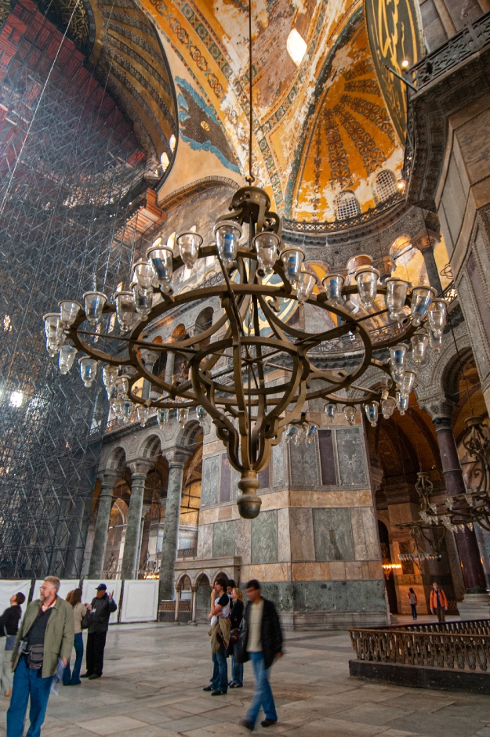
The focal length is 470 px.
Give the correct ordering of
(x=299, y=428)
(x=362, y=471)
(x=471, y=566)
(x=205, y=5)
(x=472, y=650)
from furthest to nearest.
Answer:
(x=205, y=5) → (x=362, y=471) → (x=471, y=566) → (x=299, y=428) → (x=472, y=650)

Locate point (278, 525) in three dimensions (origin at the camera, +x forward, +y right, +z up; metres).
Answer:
(10.70, 0.77, -3.60)

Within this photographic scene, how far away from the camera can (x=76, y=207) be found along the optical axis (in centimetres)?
1880

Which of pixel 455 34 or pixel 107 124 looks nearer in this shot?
pixel 455 34

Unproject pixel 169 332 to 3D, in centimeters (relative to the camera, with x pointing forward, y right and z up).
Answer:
(1644, -264, 126)

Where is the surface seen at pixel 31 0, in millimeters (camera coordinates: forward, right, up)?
(19674, -8902, 15371)

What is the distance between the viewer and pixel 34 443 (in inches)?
594

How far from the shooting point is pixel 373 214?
41.2 feet

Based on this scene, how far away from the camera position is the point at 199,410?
5.51m

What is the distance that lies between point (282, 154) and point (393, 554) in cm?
1297

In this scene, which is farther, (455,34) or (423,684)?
(455,34)

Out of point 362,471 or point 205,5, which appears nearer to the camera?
point 362,471

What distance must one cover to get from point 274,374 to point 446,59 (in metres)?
8.37

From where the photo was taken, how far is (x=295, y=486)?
10.9 metres

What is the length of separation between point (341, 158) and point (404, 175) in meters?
7.16

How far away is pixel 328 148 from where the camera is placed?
42.0 feet

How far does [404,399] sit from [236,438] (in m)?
1.73

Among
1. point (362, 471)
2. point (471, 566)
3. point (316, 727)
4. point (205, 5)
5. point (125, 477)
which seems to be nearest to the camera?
point (316, 727)

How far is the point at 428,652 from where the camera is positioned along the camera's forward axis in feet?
14.0

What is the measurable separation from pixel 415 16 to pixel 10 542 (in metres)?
15.8

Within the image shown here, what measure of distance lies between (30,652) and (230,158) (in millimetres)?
15066

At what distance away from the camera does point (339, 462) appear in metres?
11.3

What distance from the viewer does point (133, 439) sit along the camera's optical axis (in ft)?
54.9
